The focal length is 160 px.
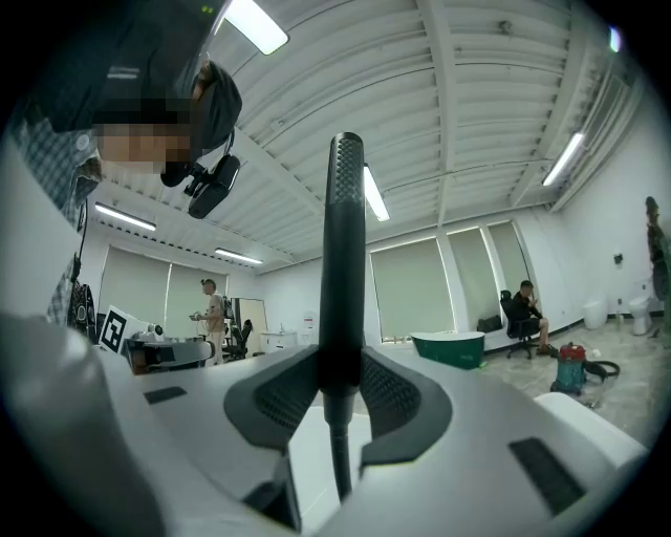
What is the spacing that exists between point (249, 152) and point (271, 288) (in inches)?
181.09

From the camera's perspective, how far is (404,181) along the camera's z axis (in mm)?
2259

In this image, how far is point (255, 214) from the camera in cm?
268.3

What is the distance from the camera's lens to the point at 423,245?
3.51 metres

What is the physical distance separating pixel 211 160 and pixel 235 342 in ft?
14.19

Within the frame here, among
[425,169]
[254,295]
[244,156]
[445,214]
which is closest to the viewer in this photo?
[244,156]

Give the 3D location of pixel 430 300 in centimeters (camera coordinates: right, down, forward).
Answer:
(203.2, 74.4, 320.1)

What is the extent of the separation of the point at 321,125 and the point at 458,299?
12.465 ft

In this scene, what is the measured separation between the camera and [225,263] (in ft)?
15.20

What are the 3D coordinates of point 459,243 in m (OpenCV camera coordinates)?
(2.723, -0.522, 3.053)

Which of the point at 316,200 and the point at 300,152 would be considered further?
the point at 316,200

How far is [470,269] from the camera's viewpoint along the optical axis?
9.350ft

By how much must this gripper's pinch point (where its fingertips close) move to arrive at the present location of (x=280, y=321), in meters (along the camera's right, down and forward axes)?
(-1.858, 1.691, 4.653)

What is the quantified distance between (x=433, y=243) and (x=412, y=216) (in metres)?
0.85

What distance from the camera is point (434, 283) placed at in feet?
10.60

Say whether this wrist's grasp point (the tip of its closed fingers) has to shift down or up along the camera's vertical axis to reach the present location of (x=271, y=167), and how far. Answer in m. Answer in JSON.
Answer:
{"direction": "up", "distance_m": 1.241}

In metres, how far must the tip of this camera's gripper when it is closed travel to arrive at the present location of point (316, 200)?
2.60

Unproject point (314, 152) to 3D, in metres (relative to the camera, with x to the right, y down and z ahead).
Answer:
(-0.305, -1.408, 1.694)

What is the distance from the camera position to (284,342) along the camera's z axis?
3.94 meters

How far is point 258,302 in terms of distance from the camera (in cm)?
504.8

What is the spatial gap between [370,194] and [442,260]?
7.826ft

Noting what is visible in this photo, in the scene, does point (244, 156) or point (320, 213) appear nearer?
point (244, 156)

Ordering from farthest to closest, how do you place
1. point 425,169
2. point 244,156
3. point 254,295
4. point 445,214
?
point 254,295, point 445,214, point 425,169, point 244,156

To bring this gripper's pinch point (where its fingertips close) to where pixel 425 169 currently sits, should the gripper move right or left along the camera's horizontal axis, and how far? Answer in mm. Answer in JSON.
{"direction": "right", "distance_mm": 1299}

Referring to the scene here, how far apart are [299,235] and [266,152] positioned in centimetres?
212.9

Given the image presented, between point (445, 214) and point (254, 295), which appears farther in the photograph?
point (254, 295)

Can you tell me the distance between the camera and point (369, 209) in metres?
2.91
